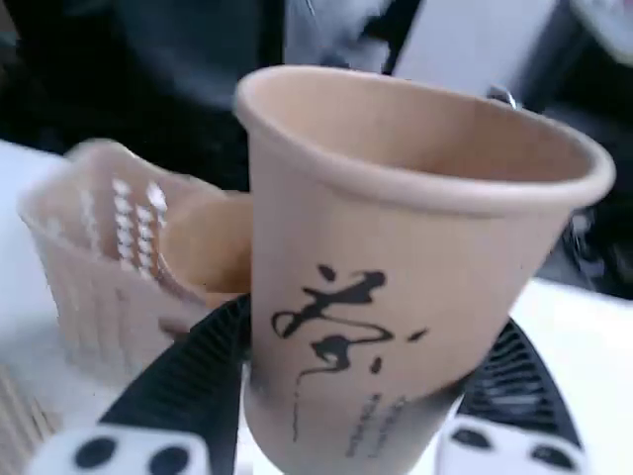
The z-distance from the camera to pixel (x=617, y=242) is 171.5 cm.
The camera is separated from pixel (x=80, y=399) by 32.1 cm.
The estimated depth of pixel (x=105, y=343) from the camera is 29.7 cm.
Along the camera's viewing axis, pixel (x=30, y=281) is 37.3 cm out.
In camera coordinates, pixel (x=498, y=33) has a depth of 177.2 cm.
The distance from the camera to pixel (x=176, y=362) is 9.6 cm.
